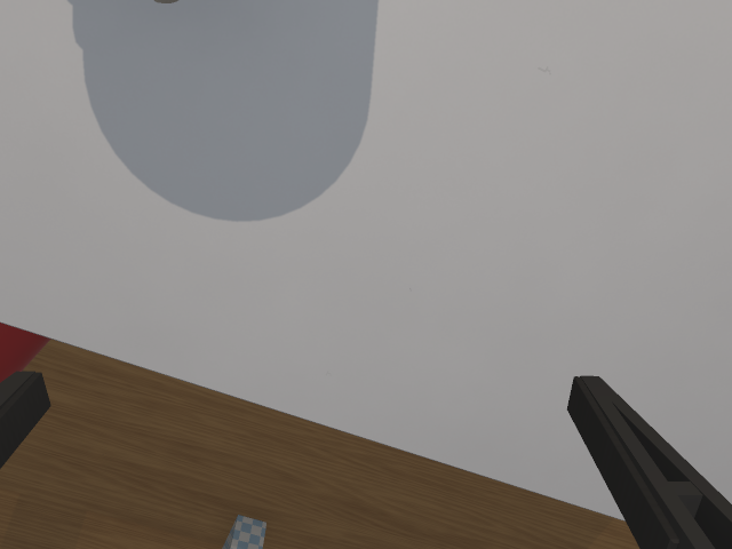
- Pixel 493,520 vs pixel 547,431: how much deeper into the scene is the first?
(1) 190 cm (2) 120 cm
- 2
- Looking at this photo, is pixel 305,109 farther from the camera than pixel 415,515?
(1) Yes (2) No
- 2
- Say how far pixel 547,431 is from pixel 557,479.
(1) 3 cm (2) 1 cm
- 1
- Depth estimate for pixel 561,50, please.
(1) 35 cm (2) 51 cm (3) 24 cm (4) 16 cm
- 4
